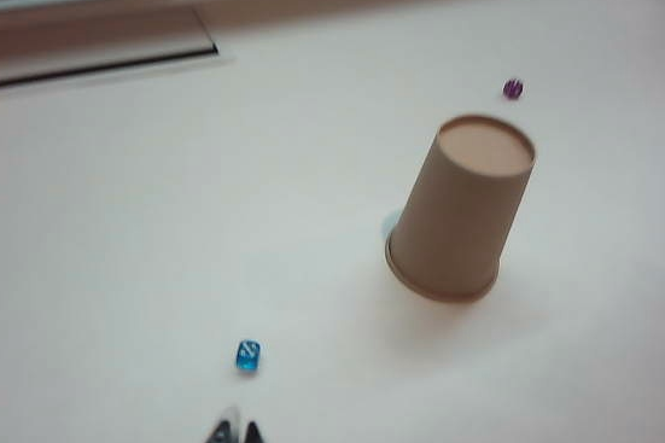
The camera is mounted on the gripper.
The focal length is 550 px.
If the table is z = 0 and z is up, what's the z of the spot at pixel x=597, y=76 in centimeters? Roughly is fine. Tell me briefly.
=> Its height is 0 cm.
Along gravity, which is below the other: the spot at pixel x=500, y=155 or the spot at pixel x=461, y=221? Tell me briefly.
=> It's the spot at pixel x=461, y=221.
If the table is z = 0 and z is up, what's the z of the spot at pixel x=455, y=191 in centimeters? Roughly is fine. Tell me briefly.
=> It's 8 cm up.
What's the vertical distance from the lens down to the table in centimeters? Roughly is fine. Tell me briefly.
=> It's 27 cm up.
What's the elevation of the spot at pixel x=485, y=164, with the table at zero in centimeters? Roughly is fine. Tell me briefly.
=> Its height is 9 cm.
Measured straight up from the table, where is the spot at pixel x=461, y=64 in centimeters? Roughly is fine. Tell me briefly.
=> It's 0 cm up.
